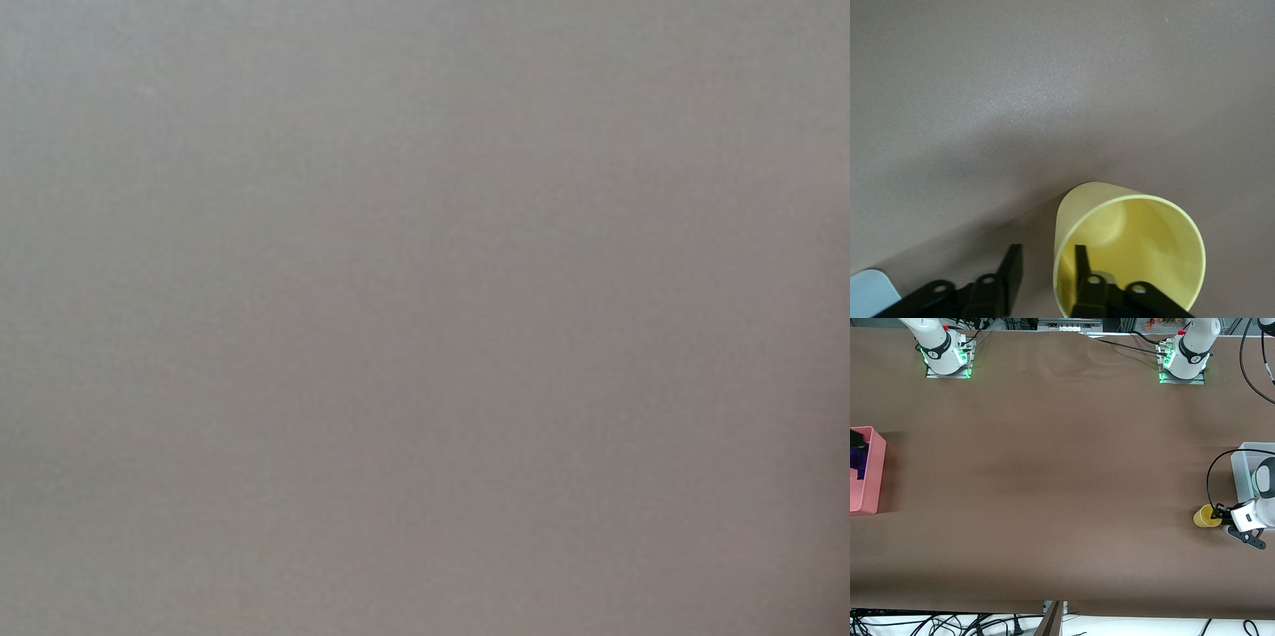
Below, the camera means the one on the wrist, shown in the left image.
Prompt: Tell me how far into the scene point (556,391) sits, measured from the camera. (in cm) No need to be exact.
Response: The depth is 53cm.

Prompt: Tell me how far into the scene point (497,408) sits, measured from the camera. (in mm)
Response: I'd estimate 537mm.

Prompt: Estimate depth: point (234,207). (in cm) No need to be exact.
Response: Close to 54cm.

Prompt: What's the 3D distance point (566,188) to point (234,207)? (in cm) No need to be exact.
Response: Estimated: 14cm.

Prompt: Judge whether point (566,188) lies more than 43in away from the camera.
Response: No.

